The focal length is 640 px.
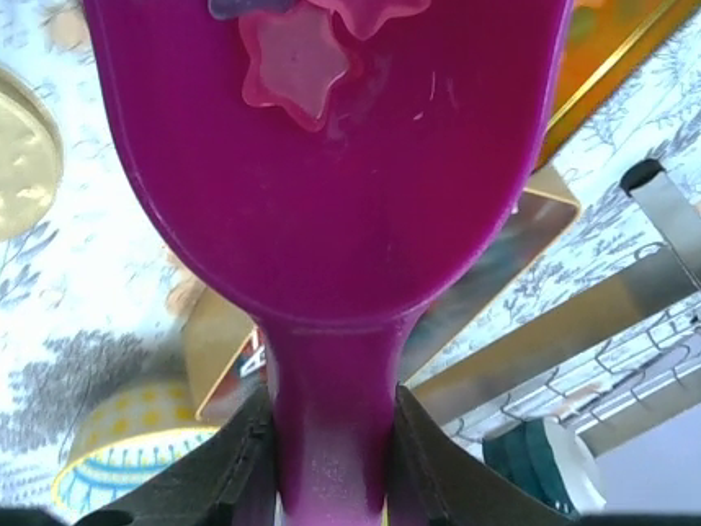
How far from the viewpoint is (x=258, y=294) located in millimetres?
91

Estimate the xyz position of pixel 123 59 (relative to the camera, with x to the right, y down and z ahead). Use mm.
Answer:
(-27, -24, 78)

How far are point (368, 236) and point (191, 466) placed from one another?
0.135 ft

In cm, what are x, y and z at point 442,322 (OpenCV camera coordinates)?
(4.8, 3.2, 34.1)

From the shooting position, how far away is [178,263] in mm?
306

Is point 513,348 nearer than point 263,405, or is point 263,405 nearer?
point 263,405

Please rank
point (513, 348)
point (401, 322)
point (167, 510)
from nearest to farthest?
point (167, 510) < point (401, 322) < point (513, 348)

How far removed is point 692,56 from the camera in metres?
0.299

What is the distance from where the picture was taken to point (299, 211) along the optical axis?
88 millimetres

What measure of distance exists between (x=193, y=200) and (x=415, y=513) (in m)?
0.050

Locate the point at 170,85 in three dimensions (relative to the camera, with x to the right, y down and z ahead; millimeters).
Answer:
(-22, -22, 80)

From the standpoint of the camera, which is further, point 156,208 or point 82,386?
point 82,386

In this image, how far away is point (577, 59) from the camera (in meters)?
0.233

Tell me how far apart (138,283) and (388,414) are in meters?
0.226

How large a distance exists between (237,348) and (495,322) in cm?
21.9

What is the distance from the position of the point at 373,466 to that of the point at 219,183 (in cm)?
6.0

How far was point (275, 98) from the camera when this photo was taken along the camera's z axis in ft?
0.270

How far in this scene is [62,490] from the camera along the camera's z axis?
0.343 m

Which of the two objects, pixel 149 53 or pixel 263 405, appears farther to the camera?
pixel 263 405

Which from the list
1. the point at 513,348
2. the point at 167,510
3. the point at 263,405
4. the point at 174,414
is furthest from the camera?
the point at 513,348

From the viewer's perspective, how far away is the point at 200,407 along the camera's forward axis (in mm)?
318

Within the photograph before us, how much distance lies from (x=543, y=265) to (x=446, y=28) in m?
0.345

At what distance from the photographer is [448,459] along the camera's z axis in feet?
0.304
